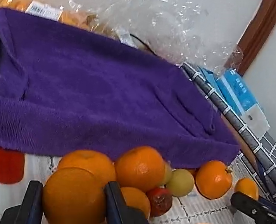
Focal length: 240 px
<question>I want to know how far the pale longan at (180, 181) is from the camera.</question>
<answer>Maybe 21.3 centimeters.</answer>
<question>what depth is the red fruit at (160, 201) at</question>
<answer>Approximately 17.7 centimeters.</answer>
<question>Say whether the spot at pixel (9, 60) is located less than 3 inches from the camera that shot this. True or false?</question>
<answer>false</answer>
